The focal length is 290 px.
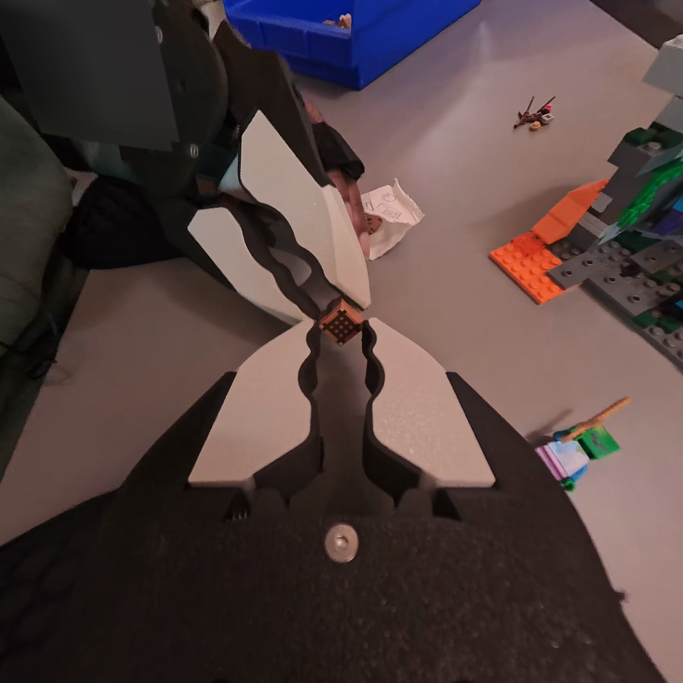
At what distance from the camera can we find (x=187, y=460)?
0.067 m

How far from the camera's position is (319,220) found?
0.125 m

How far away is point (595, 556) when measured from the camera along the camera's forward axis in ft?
0.168

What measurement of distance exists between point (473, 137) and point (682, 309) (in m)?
0.213

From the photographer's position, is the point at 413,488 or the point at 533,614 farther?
the point at 413,488

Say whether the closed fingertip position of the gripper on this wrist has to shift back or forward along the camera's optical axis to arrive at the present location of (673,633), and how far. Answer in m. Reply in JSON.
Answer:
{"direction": "back", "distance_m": 0.035}

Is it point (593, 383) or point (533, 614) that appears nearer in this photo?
point (533, 614)

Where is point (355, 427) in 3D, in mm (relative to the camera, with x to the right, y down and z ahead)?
(8, 47, 158)

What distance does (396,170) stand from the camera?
0.839 ft

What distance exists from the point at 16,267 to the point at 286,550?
0.851ft

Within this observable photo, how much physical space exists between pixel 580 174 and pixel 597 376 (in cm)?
17.4

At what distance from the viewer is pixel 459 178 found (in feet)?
0.791

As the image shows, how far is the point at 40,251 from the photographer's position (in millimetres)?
203

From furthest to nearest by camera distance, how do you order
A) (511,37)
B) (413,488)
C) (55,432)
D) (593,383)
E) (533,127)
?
(511,37)
(533,127)
(55,432)
(593,383)
(413,488)

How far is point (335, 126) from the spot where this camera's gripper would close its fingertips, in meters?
0.266

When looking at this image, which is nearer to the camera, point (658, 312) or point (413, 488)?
point (413, 488)

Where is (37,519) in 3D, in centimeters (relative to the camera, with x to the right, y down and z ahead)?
(-16.4, 9.6, 15.5)

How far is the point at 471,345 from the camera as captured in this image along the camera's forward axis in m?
0.172

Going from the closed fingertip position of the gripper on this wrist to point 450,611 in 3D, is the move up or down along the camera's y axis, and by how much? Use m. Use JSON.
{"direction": "down", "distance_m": 0.048}

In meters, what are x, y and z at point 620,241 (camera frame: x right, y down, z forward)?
(0.183, -0.066, 0.188)

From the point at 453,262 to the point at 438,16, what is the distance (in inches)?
14.60

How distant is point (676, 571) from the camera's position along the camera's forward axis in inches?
4.60

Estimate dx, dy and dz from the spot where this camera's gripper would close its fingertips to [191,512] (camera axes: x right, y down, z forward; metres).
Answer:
(-0.030, 0.043, -0.087)

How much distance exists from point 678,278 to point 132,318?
35.8 centimetres

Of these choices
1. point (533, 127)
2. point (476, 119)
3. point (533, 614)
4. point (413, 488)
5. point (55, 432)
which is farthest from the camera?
point (476, 119)

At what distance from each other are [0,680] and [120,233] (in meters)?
0.252

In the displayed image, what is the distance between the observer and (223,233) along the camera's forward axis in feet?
0.470
